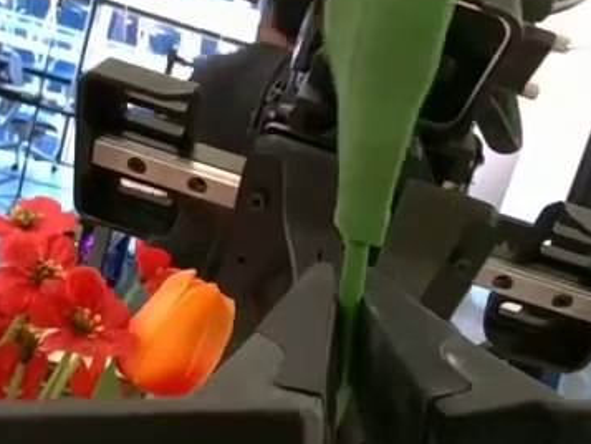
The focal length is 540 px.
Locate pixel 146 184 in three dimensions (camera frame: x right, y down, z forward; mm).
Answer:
(-52, -13, 186)

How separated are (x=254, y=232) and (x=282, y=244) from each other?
10mm

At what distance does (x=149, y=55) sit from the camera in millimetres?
4135

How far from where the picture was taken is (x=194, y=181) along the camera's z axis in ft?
0.584

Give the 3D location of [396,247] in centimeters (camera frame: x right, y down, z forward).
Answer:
(2.9, 0.7, 15.4)

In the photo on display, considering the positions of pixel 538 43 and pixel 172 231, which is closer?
pixel 538 43

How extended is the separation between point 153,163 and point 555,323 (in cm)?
15.0

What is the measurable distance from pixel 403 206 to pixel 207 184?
0.211 ft

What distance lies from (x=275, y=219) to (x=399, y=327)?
0.289ft

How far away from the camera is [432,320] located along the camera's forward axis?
0.261 ft

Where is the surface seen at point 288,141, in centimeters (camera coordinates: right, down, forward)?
(-0.2, -2.4, 15.6)

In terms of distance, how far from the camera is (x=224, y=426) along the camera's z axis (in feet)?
0.117

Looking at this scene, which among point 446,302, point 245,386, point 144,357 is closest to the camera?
point 245,386

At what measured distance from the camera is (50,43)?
3.948 m

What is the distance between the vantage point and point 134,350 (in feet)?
0.605

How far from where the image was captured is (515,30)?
0.151m

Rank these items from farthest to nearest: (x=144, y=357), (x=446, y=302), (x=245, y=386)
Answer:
(x=144, y=357) → (x=446, y=302) → (x=245, y=386)

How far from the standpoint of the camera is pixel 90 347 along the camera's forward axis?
0.595ft

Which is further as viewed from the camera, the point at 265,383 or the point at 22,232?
the point at 22,232

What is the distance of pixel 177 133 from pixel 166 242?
0.042 metres

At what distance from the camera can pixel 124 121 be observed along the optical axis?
0.174 metres

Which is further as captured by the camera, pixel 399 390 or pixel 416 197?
pixel 416 197

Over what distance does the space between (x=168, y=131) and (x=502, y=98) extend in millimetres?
111
